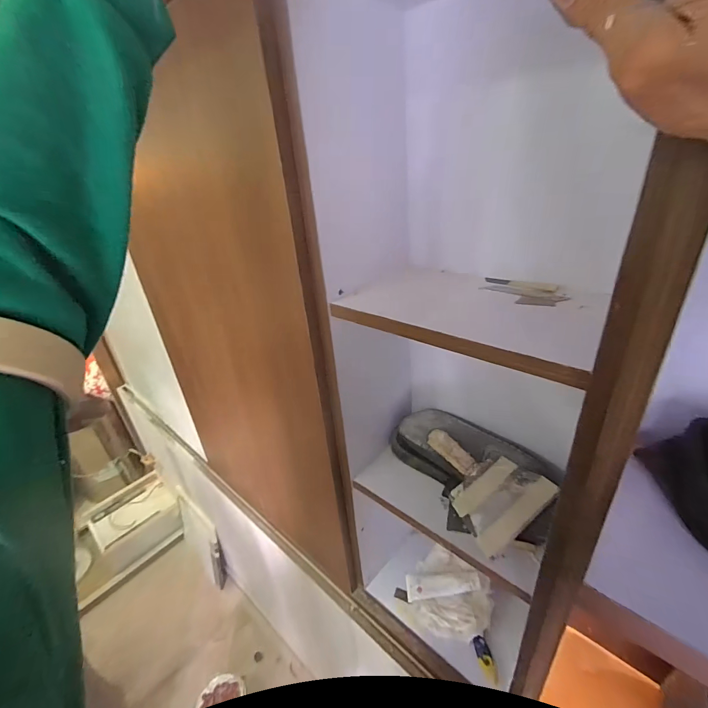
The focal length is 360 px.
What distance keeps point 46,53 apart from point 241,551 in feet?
5.086

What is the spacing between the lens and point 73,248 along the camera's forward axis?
194mm

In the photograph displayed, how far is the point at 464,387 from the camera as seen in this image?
0.668m

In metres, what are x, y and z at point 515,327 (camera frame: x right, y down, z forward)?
(0.203, -0.034, 0.450)

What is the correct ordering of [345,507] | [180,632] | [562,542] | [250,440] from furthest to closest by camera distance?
[180,632], [250,440], [345,507], [562,542]

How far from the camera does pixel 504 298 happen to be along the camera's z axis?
478 mm

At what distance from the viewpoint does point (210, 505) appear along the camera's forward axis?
1.410m

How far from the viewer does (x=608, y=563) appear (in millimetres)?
491

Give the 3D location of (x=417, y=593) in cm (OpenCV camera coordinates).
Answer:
(14.5, 54.3, 82.5)

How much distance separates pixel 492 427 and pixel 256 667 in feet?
4.775

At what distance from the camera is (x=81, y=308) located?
7.85 inches

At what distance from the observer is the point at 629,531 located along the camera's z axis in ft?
1.527

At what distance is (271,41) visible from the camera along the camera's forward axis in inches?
14.38

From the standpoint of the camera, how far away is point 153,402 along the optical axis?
149.0 centimetres

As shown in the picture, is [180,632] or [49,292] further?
[180,632]

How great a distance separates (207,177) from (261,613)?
1676 millimetres

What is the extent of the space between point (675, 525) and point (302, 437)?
1.792 feet

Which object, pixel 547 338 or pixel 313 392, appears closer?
pixel 547 338

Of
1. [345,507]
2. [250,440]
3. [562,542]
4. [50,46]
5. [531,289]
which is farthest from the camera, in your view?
[250,440]

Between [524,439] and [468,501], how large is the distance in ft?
0.482

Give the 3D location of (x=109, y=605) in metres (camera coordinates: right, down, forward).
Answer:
(-1.013, 1.041, 1.516)

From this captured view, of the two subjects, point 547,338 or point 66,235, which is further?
point 547,338

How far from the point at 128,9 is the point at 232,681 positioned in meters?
1.588
